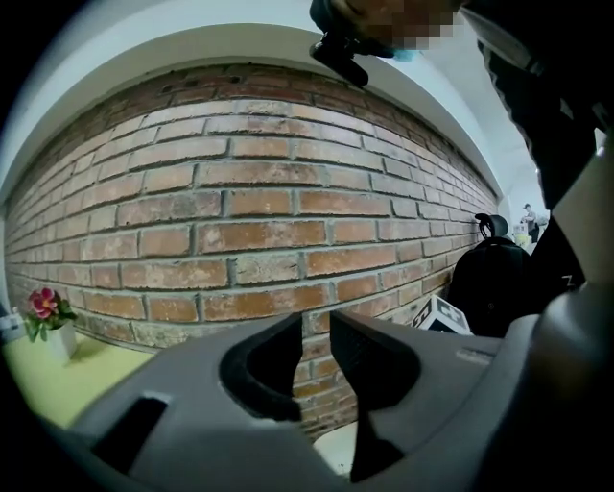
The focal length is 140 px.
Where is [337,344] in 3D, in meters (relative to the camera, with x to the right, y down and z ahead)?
(0.019, 0.071, 0.090)

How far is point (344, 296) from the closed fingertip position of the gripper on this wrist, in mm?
189

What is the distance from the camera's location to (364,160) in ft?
1.020

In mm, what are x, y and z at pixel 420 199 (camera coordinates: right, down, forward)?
(340, -138, 375)

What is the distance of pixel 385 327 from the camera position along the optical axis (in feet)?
0.216

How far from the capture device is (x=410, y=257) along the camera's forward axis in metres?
0.346

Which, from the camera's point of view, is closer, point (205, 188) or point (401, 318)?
point (205, 188)

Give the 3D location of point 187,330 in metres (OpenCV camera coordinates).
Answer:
(-0.217, 0.152, 0.188)

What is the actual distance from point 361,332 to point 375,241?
27.5cm

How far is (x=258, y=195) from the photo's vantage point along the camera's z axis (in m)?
0.237

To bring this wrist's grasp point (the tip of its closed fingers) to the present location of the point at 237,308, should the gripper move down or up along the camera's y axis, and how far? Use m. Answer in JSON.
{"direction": "down", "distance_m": 0.057}

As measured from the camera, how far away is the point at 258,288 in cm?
23.1

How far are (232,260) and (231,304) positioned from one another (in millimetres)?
74

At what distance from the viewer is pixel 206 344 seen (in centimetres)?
5.0

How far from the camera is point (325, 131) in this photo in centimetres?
28.3

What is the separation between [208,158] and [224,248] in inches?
6.70

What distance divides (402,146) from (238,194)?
496mm

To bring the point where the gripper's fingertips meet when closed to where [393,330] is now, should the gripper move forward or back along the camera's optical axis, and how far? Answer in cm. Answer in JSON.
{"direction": "back", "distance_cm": 4.9}

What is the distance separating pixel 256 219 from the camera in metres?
0.235

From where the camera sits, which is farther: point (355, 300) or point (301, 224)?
point (355, 300)

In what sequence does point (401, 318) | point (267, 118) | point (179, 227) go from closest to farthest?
point (179, 227)
point (267, 118)
point (401, 318)

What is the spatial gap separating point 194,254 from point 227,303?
0.099m

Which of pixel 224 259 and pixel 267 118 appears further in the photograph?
pixel 267 118

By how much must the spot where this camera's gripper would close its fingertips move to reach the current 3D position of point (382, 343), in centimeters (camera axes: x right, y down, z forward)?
(2.3, -1.0, -5.8)

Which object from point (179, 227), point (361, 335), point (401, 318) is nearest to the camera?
point (361, 335)

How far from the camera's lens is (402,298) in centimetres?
33.4

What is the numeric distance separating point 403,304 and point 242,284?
0.391 metres
